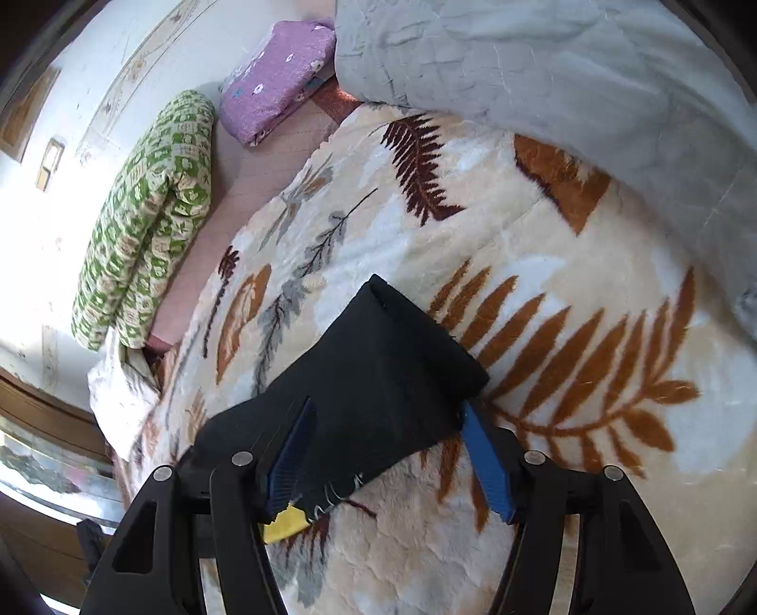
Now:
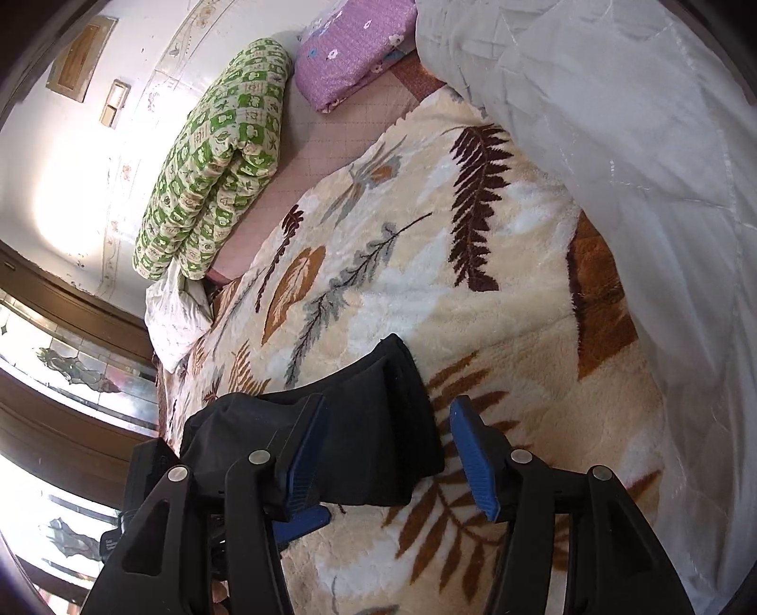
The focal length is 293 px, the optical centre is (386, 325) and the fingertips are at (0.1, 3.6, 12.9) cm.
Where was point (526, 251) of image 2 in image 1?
[479, 177]
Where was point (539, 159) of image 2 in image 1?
[468, 101]
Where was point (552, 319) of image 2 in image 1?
[527, 205]
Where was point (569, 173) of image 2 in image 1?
[499, 88]
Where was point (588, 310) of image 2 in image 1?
[554, 189]
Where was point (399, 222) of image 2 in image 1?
[345, 207]
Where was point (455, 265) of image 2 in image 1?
[415, 212]
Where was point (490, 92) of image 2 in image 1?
[417, 63]
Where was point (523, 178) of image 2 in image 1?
[454, 136]
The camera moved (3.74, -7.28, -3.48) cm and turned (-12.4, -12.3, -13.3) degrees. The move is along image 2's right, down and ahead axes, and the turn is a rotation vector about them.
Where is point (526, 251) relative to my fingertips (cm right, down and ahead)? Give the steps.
Same point in image 1: (479, 177)
Lens distortion: too large to triangulate
Depth ~ 17.5 cm
Right of the camera ~ 9.4 cm
Down from the camera ~ -4.9 cm
From the fingertips = (right, down, depth) - fingertips = (9.4, -4.9, 17.5) - (0.1, 3.6, 12.9) = (9.3, -8.5, 4.6) cm
Between the fingers? no
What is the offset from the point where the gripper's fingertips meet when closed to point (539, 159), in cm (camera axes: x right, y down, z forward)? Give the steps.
Same point in image 1: (468, 101)
Lens distortion: too large to triangulate
Depth ~ 14.6 cm
Right of the camera ~ 9.8 cm
Down from the camera ~ -10.7 cm
From the fingertips = (right, down, depth) - fingertips = (9.8, -10.7, 14.6) - (0.1, 3.6, 12.9) = (9.7, -14.3, 1.7) cm
Between the fingers? no
